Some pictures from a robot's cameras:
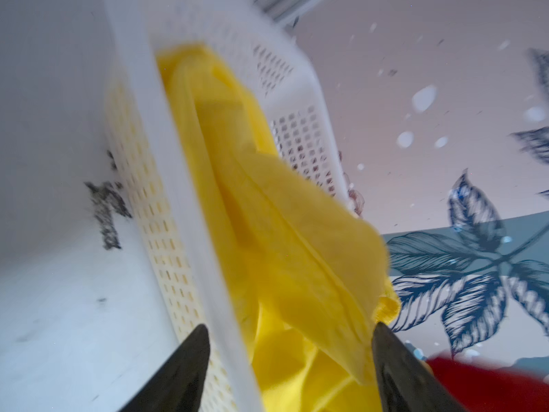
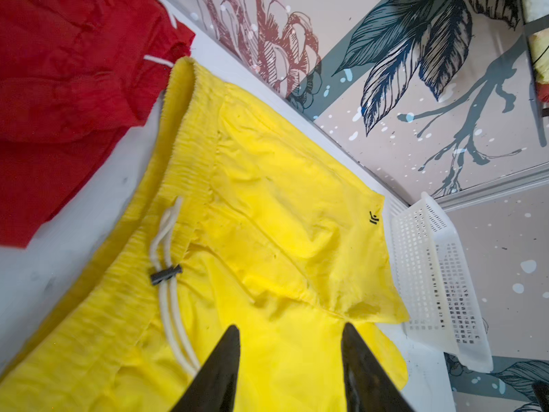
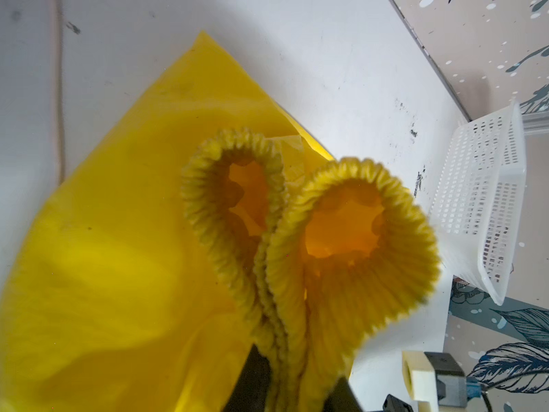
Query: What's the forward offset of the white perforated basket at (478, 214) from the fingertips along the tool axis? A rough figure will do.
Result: about 11 inches
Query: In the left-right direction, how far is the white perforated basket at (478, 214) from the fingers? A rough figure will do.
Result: 13 inches to the right
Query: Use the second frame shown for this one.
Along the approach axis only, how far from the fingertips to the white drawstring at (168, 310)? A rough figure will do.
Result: about 3 inches
